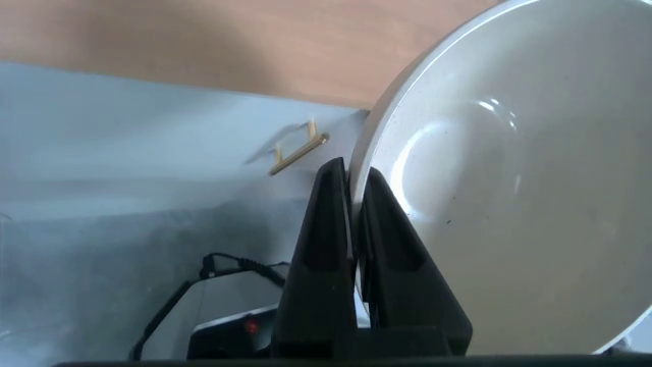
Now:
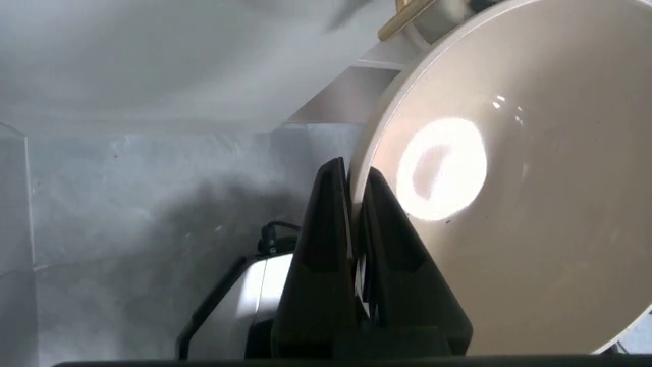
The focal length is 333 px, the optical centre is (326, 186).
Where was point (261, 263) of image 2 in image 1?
[200, 284]
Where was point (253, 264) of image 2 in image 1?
[194, 284]
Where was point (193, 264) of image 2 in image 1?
[142, 293]
